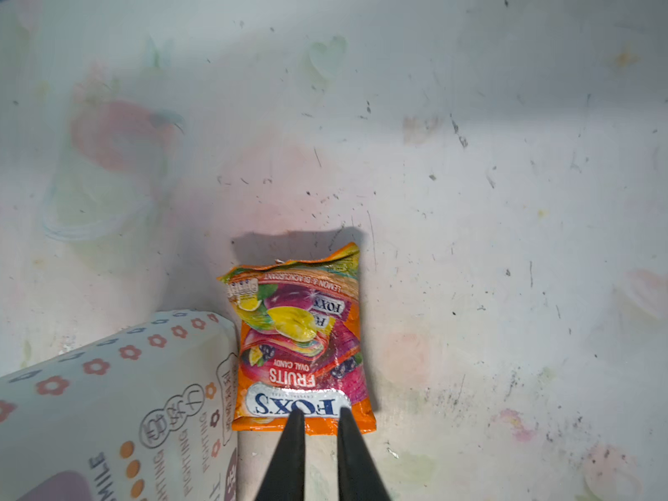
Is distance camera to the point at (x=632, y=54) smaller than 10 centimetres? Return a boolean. false
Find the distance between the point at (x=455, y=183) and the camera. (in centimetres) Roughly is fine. 24 centimetres
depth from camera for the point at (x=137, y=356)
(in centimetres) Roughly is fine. 19 centimetres
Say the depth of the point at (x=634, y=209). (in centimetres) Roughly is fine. 21 centimetres
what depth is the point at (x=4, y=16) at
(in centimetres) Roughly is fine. 37 centimetres
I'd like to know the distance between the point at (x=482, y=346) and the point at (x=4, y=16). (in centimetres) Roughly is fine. 69 centimetres
